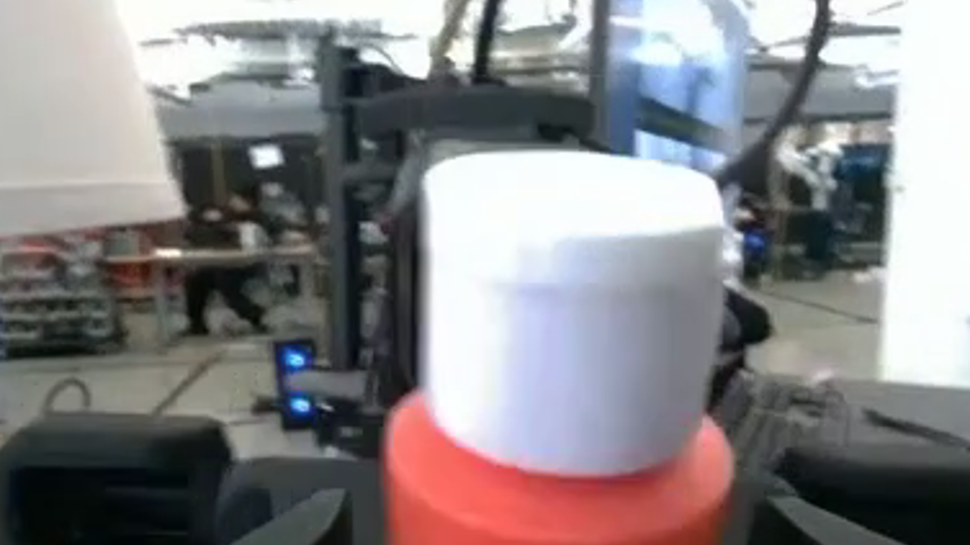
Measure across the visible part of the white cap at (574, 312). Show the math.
Physical size ≈ 2.4 cm
Edge pixels: (428, 312), (721, 312)
Size in pixels = 721 − 428 = 293 px
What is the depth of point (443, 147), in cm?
20.5
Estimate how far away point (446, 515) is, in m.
0.070
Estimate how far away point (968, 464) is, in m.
0.154
